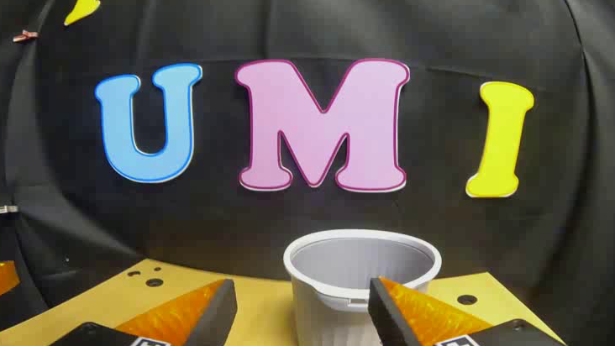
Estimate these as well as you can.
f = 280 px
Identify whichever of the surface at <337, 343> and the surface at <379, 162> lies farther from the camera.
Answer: The surface at <379, 162>.
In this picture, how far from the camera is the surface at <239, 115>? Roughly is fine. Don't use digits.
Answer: Fifty-eight centimetres.
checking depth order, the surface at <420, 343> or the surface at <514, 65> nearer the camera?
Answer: The surface at <420, 343>.
